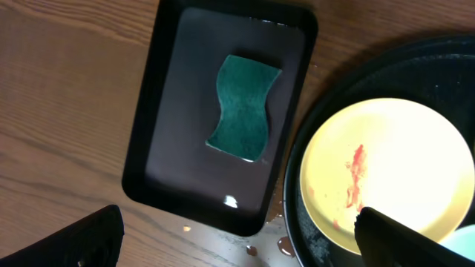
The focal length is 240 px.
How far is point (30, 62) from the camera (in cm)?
36.4
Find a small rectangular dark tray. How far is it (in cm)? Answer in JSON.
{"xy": [182, 178], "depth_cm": 33.4}
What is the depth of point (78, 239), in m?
0.071
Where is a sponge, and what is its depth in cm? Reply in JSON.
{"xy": [246, 76], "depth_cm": 28.2}
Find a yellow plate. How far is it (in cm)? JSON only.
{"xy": [388, 162], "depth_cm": 28.7}
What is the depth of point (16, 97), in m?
0.371
